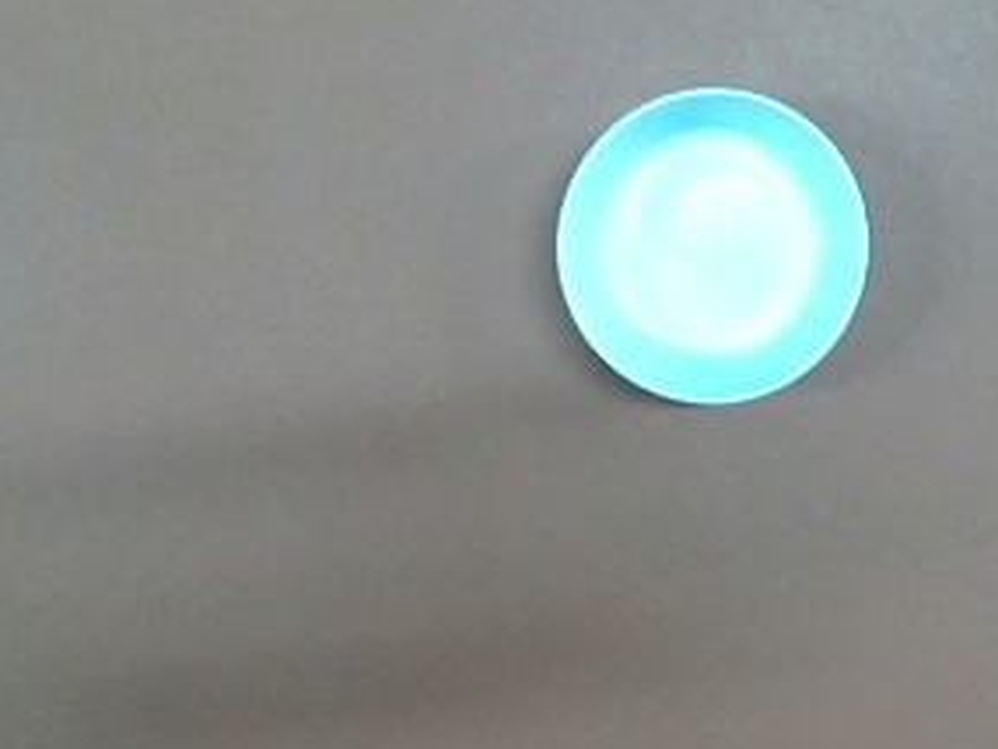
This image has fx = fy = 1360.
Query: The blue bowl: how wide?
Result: 12.4 cm
